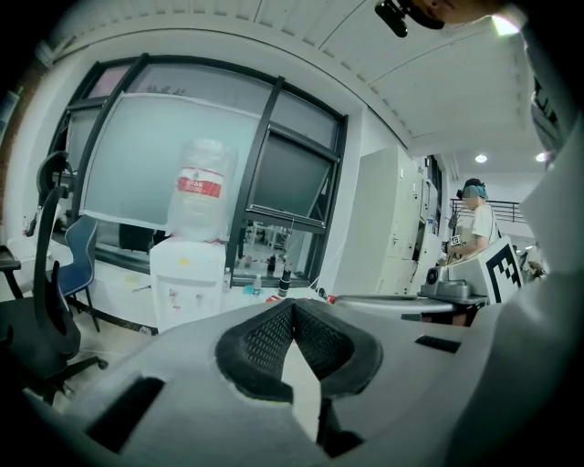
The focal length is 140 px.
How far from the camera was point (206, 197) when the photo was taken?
1.584 feet

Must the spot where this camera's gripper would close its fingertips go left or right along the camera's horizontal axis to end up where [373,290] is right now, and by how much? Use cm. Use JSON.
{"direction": "right", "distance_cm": 58.8}

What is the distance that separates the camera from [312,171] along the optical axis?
138.0cm

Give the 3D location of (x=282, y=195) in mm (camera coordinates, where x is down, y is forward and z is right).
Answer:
(-341, 1294, -94)

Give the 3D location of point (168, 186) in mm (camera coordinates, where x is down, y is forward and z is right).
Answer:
(-365, 870, -1012)

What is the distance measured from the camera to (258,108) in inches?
41.60

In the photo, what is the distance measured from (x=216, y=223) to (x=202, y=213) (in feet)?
0.272

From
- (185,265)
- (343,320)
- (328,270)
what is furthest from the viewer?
(328,270)

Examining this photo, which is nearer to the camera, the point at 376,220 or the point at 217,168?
the point at 217,168

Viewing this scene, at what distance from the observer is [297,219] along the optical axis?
1.303 metres

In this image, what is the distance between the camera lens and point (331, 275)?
4.236 ft

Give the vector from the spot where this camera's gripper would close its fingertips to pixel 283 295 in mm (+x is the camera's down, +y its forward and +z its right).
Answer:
(525, 1061, -88)

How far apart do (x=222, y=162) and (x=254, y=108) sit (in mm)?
1062

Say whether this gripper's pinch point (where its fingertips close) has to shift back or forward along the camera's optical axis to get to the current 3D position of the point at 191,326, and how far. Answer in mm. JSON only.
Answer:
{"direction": "back", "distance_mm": 52}

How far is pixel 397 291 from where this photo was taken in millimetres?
1047

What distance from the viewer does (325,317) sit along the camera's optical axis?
77 mm

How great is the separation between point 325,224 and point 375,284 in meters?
0.768

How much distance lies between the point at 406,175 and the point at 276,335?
1.342 metres

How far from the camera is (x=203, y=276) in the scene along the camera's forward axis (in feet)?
1.551

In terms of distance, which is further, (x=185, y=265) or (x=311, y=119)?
(x=311, y=119)

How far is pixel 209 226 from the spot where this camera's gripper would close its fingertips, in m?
0.563

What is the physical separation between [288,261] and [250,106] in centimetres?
170.4

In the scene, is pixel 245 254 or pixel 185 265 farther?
pixel 245 254

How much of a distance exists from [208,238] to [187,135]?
103.1 cm

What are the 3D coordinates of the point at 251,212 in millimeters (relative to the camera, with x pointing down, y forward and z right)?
(-161, 1126, -344)

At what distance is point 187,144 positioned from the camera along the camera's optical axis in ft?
1.403

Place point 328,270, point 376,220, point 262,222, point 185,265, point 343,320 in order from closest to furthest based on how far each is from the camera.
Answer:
point 343,320 → point 185,265 → point 376,220 → point 262,222 → point 328,270
